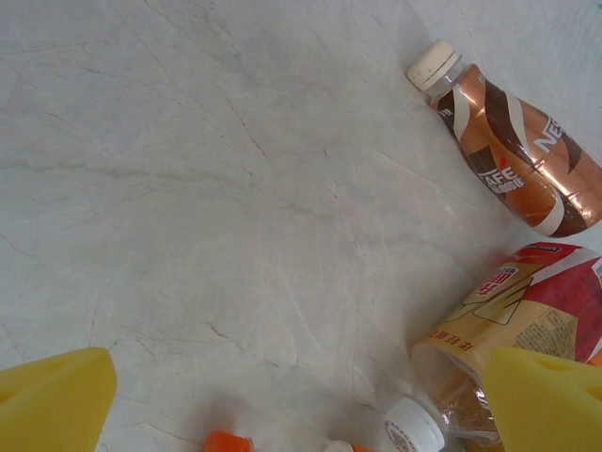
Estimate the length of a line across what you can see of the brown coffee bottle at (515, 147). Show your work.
Physical size ≈ 16.3 cm
Edges: (423, 56), (593, 225)
Size in the image = √((593 − 423)² + (225 − 56)²) = 240 px
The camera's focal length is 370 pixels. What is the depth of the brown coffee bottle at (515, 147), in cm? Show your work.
Depth = focal length × physical size / size in the image = 370 × 16.3 / 240 = 25.1 cm
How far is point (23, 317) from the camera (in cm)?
16.0
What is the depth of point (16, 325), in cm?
15.9
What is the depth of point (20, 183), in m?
0.164
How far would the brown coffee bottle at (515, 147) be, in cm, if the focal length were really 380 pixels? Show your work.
Depth = focal length × physical size / size in the image = 380 × 16.3 / 240 = 25.8 cm
